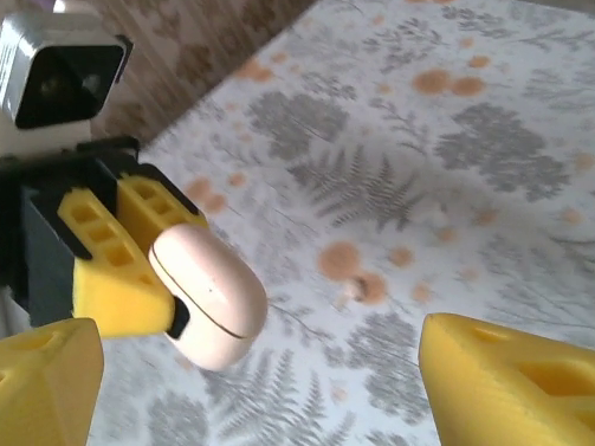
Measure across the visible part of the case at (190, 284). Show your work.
Actual size ≈ 5.1 cm
Endpoints: (152, 246), (250, 344)
Size in the image = √((250 − 152)² + (344 − 246)²) = 139 px
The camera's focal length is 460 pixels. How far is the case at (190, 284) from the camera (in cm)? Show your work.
Depth = focal length × actual size / size in the image = 460 × 5.1 / 139 = 16.9 cm
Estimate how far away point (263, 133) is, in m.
0.594
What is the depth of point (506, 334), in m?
0.079
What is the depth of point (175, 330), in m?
0.172
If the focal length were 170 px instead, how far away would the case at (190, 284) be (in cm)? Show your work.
Depth = focal length × actual size / size in the image = 170 × 5.1 / 139 = 6.2 cm
